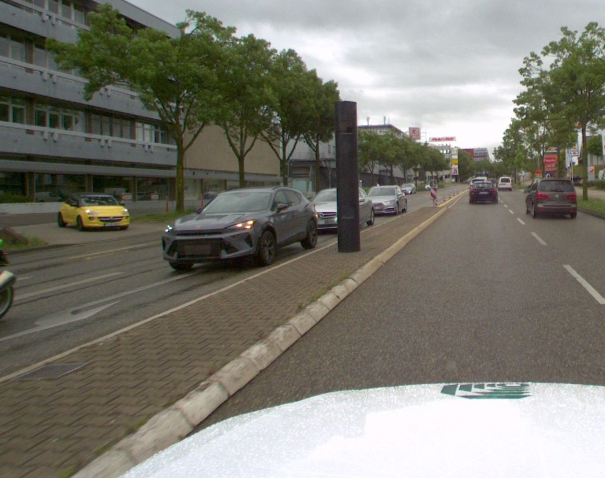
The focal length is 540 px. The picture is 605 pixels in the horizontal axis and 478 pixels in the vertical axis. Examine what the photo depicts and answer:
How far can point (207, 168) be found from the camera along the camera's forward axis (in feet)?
205

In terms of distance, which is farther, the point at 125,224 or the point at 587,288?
the point at 125,224

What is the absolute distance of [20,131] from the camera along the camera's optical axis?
41875 millimetres

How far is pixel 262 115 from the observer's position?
38288mm

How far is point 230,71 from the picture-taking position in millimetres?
31556

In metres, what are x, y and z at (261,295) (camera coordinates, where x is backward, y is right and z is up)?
(-7.35, -0.41, -0.69)

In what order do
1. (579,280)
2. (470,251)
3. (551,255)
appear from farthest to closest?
(470,251), (551,255), (579,280)

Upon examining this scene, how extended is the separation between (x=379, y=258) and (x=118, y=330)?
4.58m

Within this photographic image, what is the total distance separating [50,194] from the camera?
60445 mm

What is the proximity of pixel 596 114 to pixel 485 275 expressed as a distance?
22.9 metres

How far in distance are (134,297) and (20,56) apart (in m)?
38.3

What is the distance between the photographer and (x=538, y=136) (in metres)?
45.4

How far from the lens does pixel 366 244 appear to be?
12.4 meters

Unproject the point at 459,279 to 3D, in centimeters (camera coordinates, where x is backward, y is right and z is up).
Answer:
(-800, 237, -65)

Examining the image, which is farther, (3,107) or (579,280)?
(3,107)

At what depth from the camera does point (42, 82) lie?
136 ft

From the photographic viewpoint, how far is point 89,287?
34.1ft

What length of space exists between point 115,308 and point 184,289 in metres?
1.49

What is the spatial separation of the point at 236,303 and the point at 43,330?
6.63 feet

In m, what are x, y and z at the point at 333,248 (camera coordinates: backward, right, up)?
(-12.08, 0.75, -0.22)

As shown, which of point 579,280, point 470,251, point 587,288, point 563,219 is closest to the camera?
point 587,288

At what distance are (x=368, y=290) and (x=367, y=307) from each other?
3.32 feet

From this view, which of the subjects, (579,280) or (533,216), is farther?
(533,216)
